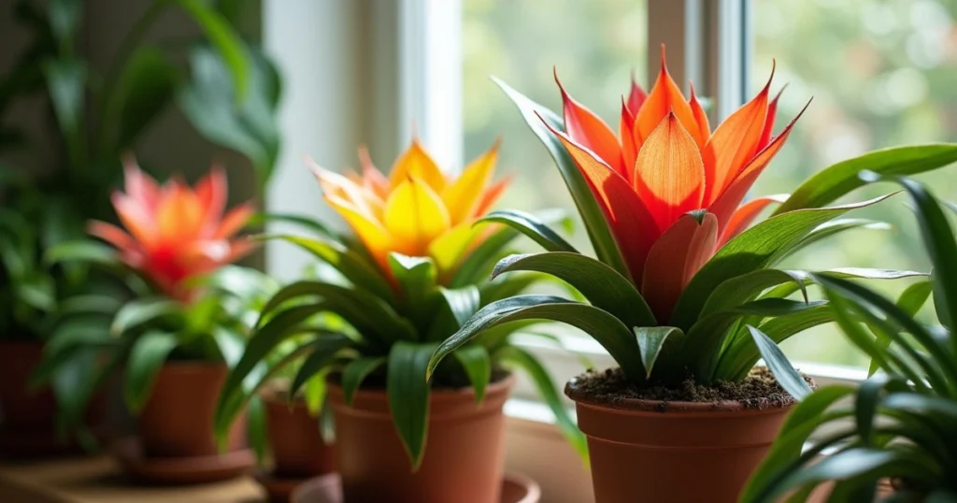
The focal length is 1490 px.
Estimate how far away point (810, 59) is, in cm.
136.7
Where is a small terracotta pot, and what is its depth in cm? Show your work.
Location: (674, 448)
Endpoints: (590, 448), (767, 448)
Apparent span = 767 - 590 = 177 px
True span ~ 10.7 cm
Depth = focal length * true span / apparent span = 1490 * 10.7 / 177 = 90.1 cm
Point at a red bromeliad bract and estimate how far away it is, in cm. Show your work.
Location: (673, 179)
Endpoints: (660, 320), (664, 50)
Apparent span = sqrt((664 - 660)**2 + (320 - 50)**2) = 270 px
True span ~ 17.0 cm
Depth = focal length * true span / apparent span = 1490 * 17.0 / 270 = 93.8 cm
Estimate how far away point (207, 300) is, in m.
1.367
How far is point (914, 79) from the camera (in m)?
1.335
